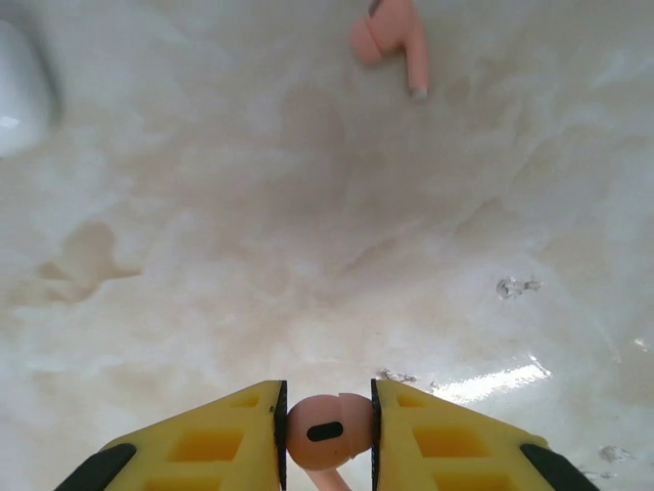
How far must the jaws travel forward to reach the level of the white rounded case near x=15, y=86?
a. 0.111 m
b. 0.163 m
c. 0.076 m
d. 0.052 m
c
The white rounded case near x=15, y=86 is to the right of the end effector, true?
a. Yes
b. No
b
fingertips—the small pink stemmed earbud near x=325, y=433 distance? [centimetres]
1.0 cm
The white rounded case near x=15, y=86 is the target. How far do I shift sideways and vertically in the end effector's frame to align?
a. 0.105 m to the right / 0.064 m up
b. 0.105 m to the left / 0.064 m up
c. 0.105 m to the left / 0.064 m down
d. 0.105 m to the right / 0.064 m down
b
